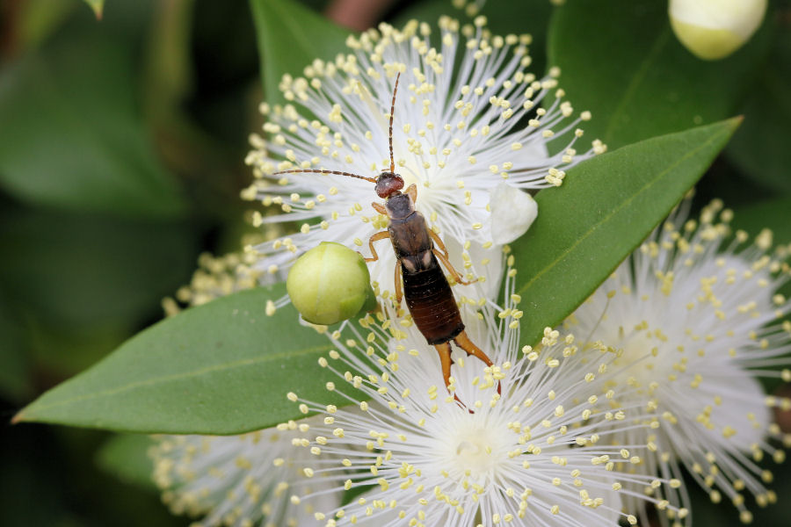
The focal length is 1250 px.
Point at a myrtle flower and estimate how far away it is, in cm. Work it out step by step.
Pixel: (430, 138)
Edges: (243, 193), (585, 111)
Apparent size = sqrt((585 - 243)^2 + (193 - 111)^2) = 352 px
Physical size ≈ 2.1 cm
Depth = focal length * physical size / apparent size = 1250 * 2.1 / 352 = 7.5 cm
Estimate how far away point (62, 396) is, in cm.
7.1
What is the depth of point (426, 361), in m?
0.07
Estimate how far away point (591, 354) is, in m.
0.07
